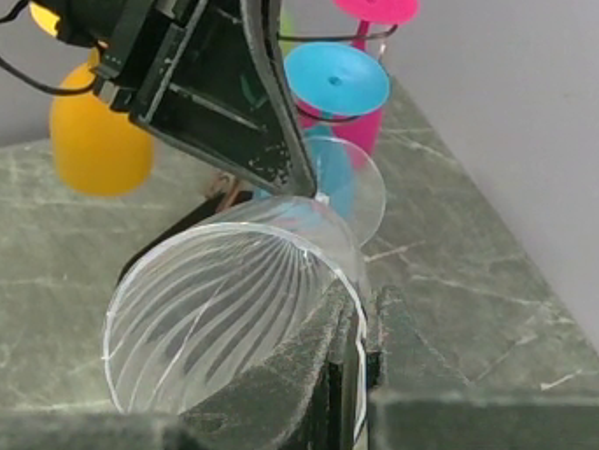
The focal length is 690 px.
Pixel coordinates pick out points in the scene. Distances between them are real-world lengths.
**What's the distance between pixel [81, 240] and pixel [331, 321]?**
69.5 centimeters

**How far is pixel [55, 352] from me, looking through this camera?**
69.2 centimeters

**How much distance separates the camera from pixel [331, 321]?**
11.6 centimeters

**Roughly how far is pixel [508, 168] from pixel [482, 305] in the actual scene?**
17.8 centimeters

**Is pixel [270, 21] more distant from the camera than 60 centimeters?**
No

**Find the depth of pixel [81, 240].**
77.1 centimeters

